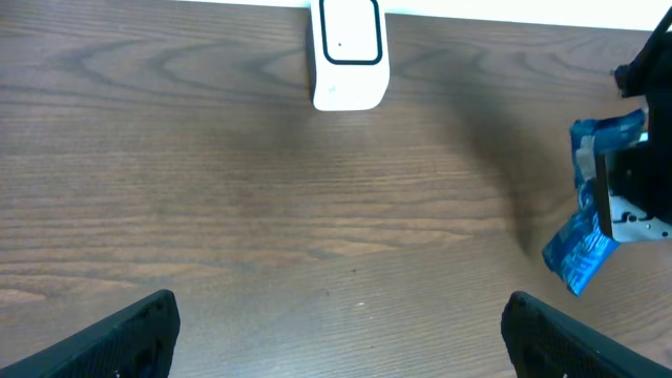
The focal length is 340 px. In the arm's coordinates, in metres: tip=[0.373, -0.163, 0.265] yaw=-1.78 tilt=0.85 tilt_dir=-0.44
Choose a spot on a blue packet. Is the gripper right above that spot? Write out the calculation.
Blue packet: pixel (580, 248)
Where the gripper would land: (267, 317)
Error right in the image ≈ 0.284 m
Error up in the image ≈ 0.063 m
Image right, in the arm's axes = (cos(yaw), sin(yaw)) = (cos(-1.78), sin(-1.78)) = (-0.208, -0.978)
Image up, in the arm's axes = (-sin(yaw), cos(yaw)) = (0.978, -0.208)
Move = error right × image right + error up × image up = 0.284 × (-0.208, -0.978) + 0.063 × (0.978, -0.208) = (0.003, -0.291) m
New position = tip + move = (0.373, -0.163) + (0.003, -0.291) = (0.376, -0.454) m
Length of the move = √(0.003² + (-0.291)²) = 0.291 m
Lined up (within 0.02 m)? 0.291 ≥ 0.02, so no
